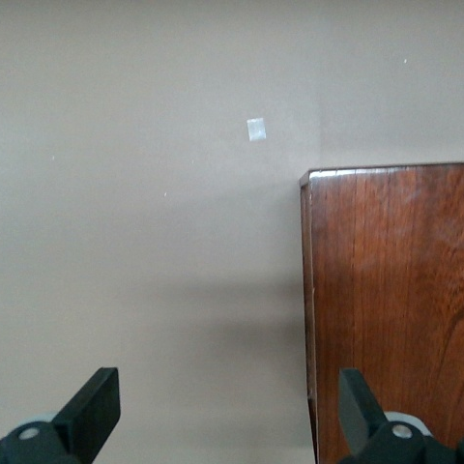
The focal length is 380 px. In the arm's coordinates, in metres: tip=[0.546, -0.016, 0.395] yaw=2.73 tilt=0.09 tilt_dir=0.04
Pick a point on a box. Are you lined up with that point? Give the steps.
Box: at (434, 309)
Spot straight below the gripper: (268, 243)
Offset right in the picture: about 0.164 m
Offset up in the picture: about -0.034 m
Picture right, in the arm's axes = (cos(yaw), sin(yaw)) = (cos(2.73), sin(2.73)) = (-0.916, 0.400)
Picture up, in the arm's axes = (-sin(yaw), cos(yaw)) = (-0.400, -0.916)
Move = offset right * picture right + offset up * picture up = 0.164 * (-0.916, 0.400) + (-0.034) * (-0.400, -0.916) = (-0.137, 0.097) m
New position = tip + move = (0.546, -0.016) + (-0.137, 0.097) = (0.409, 0.081) m
Distance to move = sqrt((-0.137)^2 + 0.097^2) = 0.168 m
Lined up (within 0.02 m)? 0.168 >= 0.02, so no
